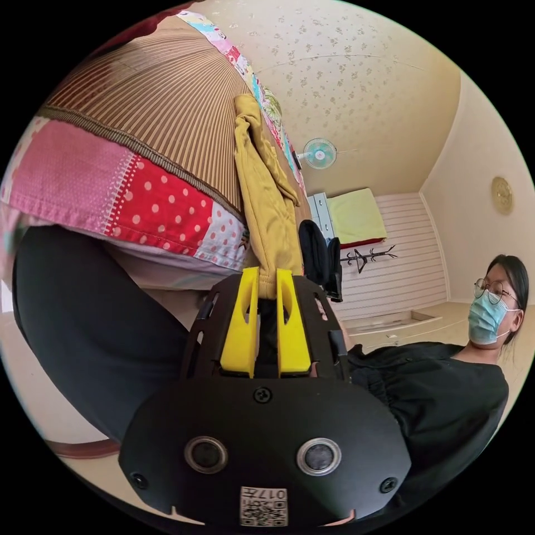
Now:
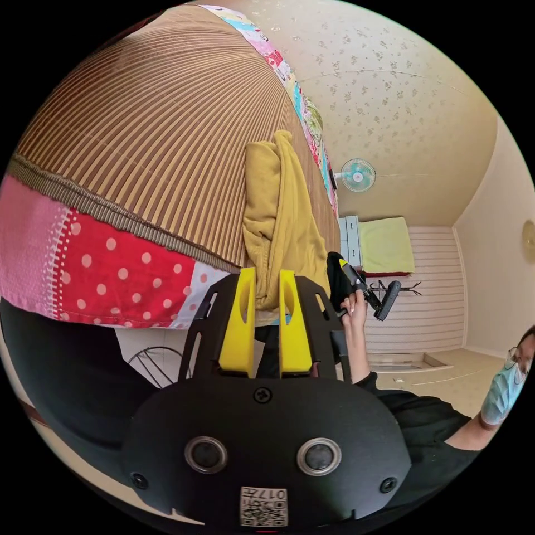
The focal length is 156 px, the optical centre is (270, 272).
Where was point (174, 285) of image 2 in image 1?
[201, 214]
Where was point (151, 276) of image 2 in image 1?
[188, 205]
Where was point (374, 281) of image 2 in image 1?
[350, 251]
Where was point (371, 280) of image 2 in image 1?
[347, 250]
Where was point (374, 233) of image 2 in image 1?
[342, 207]
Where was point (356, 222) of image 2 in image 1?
[324, 198]
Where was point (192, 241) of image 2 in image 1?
[211, 185]
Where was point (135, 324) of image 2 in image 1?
[172, 245]
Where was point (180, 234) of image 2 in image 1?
[203, 181]
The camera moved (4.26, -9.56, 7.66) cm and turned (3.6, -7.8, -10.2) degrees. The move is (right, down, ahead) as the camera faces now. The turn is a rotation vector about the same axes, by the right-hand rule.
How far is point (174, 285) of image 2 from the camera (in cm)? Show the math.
Same point in image 1: (201, 214)
Lens distortion: too large to triangulate
Depth by eye ≈ 14.0 cm
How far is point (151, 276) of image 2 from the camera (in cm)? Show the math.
Same point in image 1: (188, 205)
Lens distortion: too large to triangulate
Depth by eye ≈ 11.9 cm
